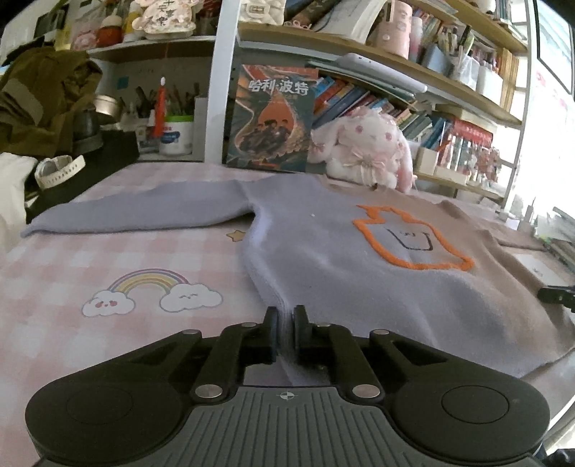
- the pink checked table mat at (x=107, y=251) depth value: 0.210 metres.
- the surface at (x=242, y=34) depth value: 0.473 metres.
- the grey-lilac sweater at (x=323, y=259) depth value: 0.219 metres.
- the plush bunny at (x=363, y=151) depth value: 0.516 metres.
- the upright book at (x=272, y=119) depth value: 0.499 metres.
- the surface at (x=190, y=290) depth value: 0.187 metres.
